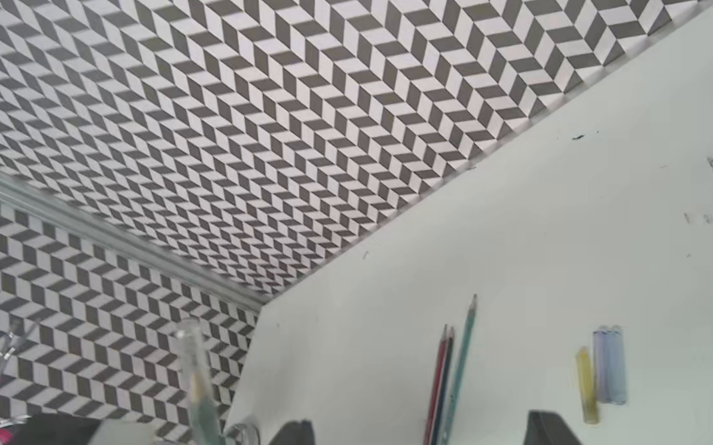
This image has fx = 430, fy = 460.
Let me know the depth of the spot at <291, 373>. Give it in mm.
650 mm
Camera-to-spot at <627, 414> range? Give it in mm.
273 mm
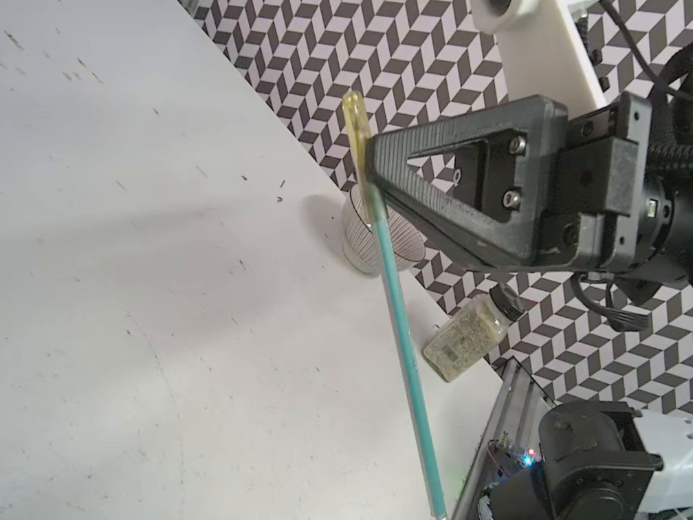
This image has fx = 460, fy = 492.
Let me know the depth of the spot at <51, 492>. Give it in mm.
223 mm
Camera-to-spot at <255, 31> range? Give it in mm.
752 mm
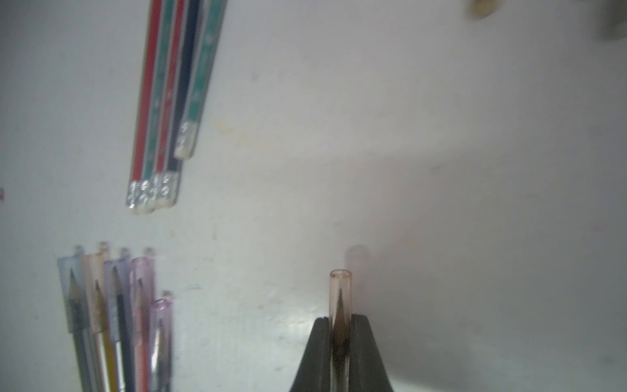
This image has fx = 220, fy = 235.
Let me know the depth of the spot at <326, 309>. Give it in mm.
104 mm
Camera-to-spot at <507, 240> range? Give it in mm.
85 mm
